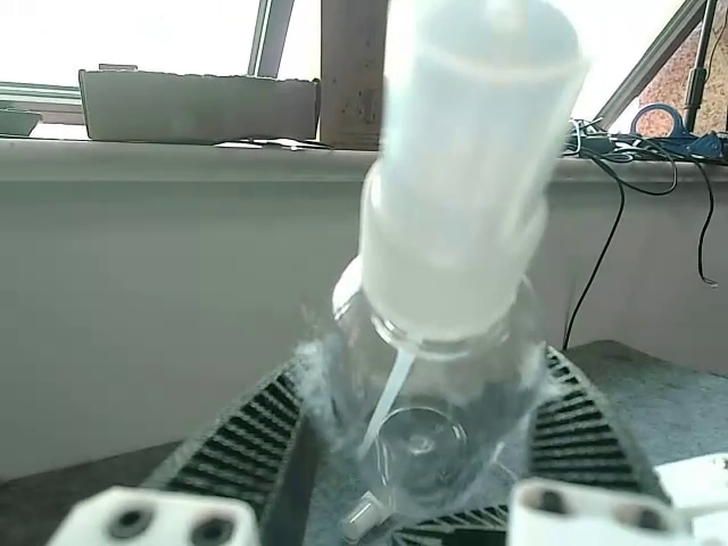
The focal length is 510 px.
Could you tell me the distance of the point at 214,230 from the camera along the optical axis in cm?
46.3

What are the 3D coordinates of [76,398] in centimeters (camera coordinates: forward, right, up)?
(43.0, -23.9, -10.5)

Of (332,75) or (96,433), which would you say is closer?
(96,433)

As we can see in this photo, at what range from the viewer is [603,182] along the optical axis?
702mm

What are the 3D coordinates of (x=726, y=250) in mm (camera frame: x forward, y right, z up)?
(866, 611, 36)

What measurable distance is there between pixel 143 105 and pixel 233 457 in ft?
1.19

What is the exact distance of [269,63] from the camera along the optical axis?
1039 millimetres

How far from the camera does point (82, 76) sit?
369 mm

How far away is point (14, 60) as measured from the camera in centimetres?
69.6

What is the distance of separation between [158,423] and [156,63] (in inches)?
22.62

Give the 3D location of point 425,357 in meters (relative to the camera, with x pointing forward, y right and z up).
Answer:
(0.104, 0.013, -0.017)

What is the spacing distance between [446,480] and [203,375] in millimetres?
399

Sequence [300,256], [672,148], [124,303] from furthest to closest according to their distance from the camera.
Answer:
1. [672,148]
2. [300,256]
3. [124,303]

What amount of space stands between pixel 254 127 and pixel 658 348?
727 mm

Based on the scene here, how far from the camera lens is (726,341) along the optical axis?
3.032 feet

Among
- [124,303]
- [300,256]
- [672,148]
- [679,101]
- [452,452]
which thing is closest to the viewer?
[452,452]

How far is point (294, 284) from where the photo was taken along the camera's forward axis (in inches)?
19.99

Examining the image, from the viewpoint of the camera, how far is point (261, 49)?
3.351ft

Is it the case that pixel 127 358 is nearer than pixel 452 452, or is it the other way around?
pixel 452 452

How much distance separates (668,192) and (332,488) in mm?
659

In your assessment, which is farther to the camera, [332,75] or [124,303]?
[332,75]

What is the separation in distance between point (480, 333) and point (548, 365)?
0.068 ft

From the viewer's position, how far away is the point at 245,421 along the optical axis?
10.1 cm
